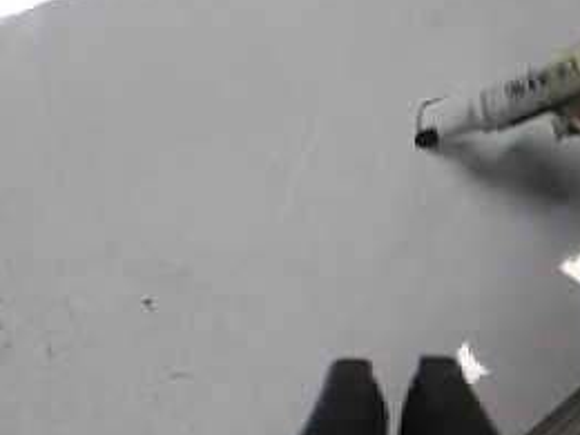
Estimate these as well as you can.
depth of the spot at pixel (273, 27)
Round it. about 33 cm
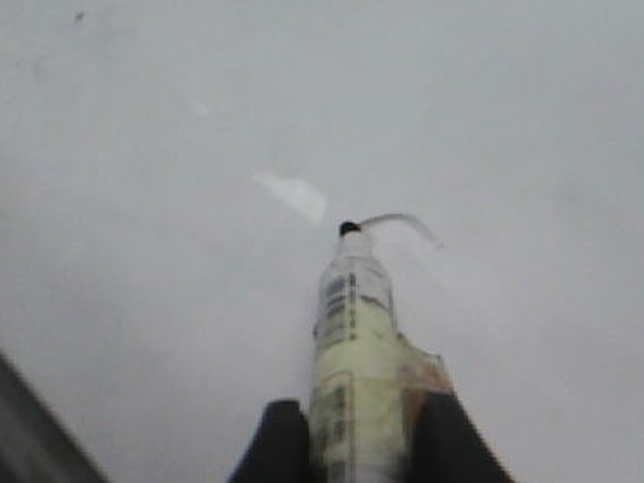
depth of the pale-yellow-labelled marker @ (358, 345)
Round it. about 12 cm
